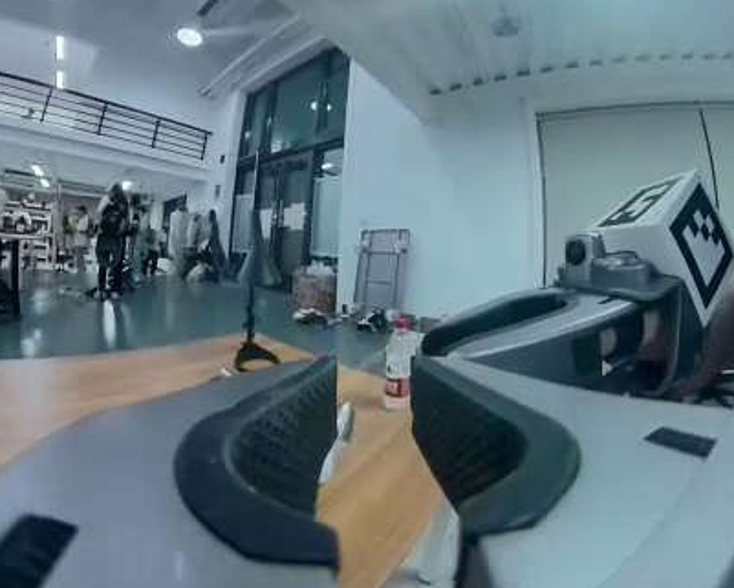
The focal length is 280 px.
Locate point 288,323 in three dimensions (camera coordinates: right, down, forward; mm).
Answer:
(-895, 352, 3169)

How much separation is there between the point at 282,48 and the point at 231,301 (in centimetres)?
420.5

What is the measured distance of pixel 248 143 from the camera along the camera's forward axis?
470.7 cm

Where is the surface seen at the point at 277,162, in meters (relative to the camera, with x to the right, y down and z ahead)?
(-1.625, -2.284, 4.382)

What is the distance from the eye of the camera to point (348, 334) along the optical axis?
2.974 m

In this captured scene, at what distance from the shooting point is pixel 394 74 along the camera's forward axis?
6.250ft

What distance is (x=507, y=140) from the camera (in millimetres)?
2341

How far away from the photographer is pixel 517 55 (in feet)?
5.687

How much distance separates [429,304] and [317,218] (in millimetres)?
2188

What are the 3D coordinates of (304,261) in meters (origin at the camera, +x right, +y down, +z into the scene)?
(-0.973, -0.495, 4.247)

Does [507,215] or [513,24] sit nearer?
[513,24]

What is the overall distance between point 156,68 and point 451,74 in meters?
5.578

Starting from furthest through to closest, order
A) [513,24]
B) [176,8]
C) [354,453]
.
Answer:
[176,8] → [513,24] → [354,453]

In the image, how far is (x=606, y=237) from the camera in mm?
142

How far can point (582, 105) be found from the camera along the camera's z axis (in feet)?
6.219

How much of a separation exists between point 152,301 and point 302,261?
2.223 metres

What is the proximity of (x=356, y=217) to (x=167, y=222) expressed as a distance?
4.790 meters

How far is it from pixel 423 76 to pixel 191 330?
11.592 feet

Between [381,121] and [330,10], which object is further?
[381,121]

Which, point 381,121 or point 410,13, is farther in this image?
point 381,121

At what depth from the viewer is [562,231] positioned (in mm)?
2382

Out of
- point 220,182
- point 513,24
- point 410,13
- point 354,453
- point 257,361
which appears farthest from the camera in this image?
point 220,182

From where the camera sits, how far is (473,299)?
9.211 feet
